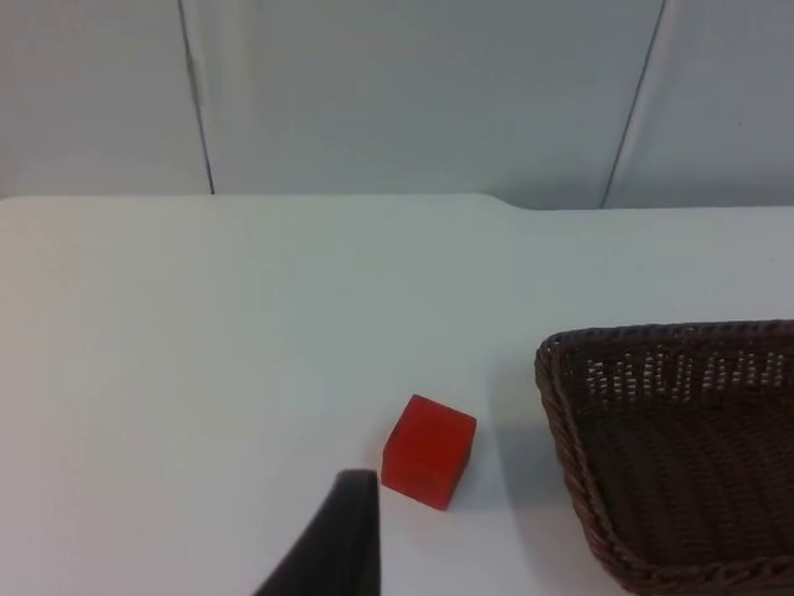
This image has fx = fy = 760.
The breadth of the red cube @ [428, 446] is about 0.054 m.
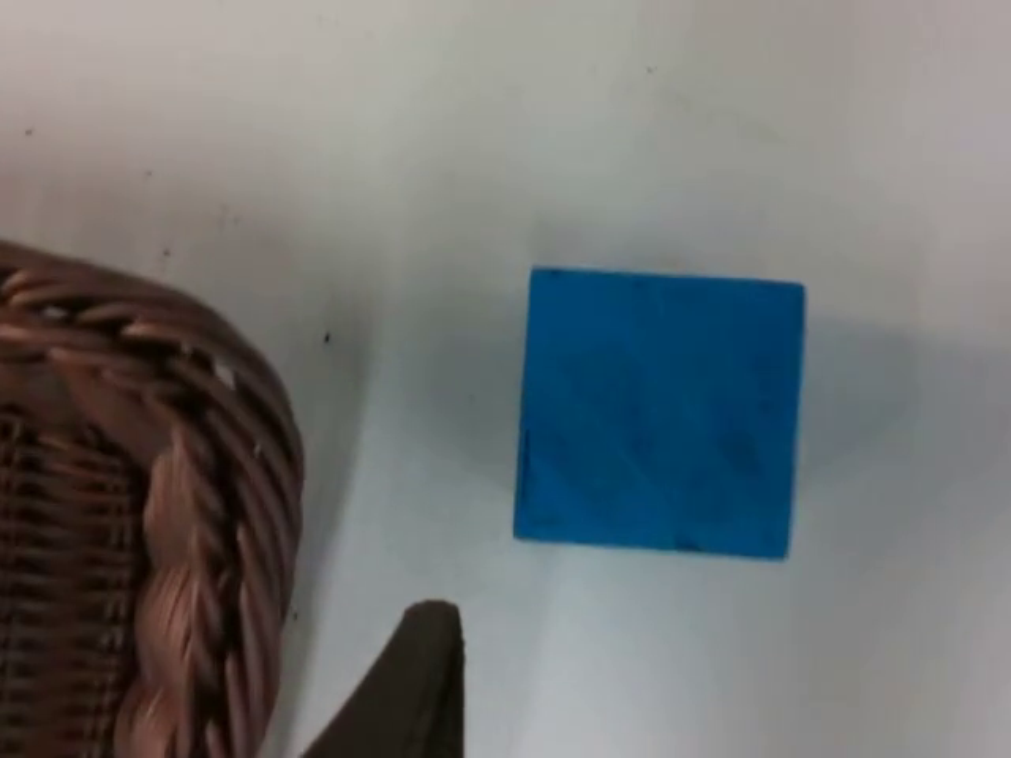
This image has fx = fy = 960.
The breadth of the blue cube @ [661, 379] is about 0.049 m.
